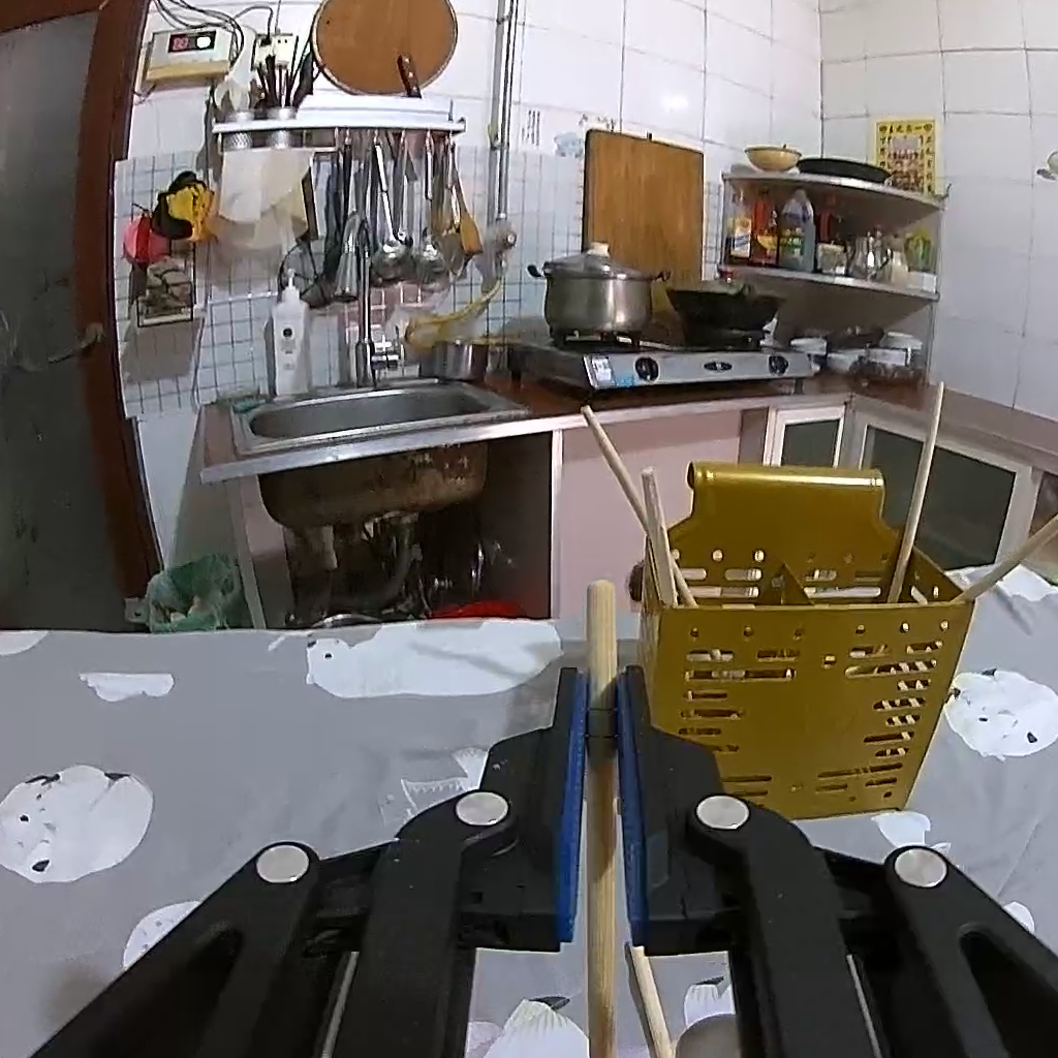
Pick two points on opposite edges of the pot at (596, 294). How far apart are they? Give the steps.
Physical size: about 26.0 cm
Edges: (544, 312), (656, 273)
Apparent size = sqrt((656 - 544)^2 + (312 - 273)^2) = 119 px
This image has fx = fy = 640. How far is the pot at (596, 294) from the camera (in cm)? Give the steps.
Distance from the camera = focal length * physical size / apparent size = 640 * 26.0 / 119 = 139.8 cm
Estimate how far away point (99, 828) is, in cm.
23.7
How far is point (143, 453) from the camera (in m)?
1.20
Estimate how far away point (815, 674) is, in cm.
26.6
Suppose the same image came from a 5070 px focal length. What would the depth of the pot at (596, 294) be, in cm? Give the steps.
Distance from the camera = focal length * physical size / apparent size = 5070 * 26.0 / 119 = 1107.7 cm
